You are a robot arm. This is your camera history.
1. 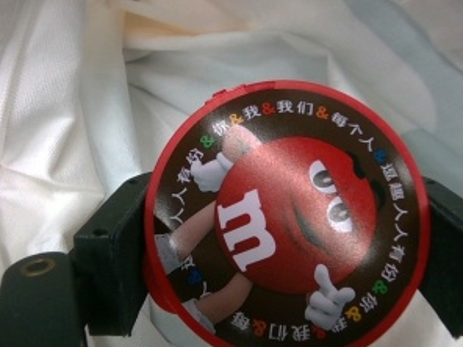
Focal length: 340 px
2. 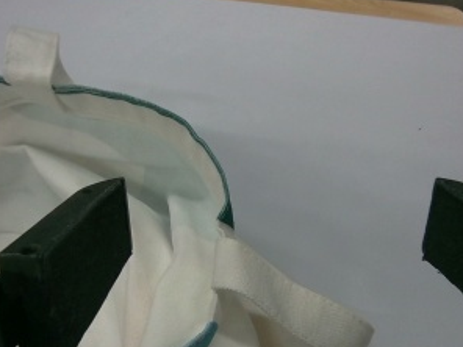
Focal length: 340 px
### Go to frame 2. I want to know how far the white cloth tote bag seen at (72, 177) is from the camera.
~21.8 cm

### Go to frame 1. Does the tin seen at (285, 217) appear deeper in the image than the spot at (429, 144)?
No

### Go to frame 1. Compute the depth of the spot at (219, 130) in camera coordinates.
~8.0 cm

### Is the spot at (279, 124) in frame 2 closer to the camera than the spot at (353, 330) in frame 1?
No

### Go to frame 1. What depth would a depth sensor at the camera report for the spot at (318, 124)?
~7.8 cm

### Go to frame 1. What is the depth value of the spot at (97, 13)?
~15.2 cm

